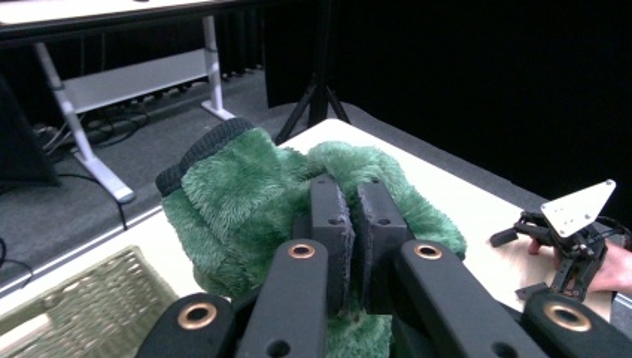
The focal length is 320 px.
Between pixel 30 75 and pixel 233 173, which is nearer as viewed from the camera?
pixel 233 173

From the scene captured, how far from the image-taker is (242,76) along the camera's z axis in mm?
2432

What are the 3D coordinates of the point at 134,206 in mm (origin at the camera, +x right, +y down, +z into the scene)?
(-780, 118, 1385)

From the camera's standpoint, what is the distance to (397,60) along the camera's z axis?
1.431 m

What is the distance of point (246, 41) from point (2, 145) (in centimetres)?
161.7

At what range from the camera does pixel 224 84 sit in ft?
7.575

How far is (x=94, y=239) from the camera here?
49.05 inches

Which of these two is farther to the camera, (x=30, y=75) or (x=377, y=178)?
(x=30, y=75)

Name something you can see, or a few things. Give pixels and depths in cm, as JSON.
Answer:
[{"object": "green fleece", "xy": [246, 202], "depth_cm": 11.9}]

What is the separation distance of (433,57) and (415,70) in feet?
0.339

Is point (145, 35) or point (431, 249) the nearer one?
point (431, 249)

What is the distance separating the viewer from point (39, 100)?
1587 mm

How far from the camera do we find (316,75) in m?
1.718

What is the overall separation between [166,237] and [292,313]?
0.483 meters

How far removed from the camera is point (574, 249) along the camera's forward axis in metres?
0.412

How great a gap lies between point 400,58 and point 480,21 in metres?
0.368

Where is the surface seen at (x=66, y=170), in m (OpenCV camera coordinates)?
(-1.179, -0.040, 1.514)

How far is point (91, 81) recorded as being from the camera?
4.692 feet
